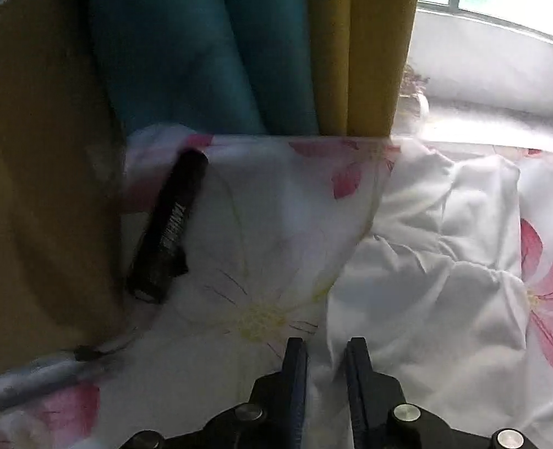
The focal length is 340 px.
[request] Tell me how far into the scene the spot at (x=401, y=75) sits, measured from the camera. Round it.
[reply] roughly 16 cm
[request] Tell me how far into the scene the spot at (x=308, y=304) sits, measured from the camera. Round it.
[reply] roughly 14 cm
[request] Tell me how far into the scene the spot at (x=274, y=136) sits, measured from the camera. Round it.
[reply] roughly 20 cm
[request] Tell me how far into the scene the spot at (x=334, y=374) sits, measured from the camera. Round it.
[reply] roughly 12 cm
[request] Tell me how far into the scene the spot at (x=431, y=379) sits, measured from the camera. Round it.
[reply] roughly 11 cm
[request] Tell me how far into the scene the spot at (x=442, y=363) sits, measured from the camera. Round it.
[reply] roughly 12 cm
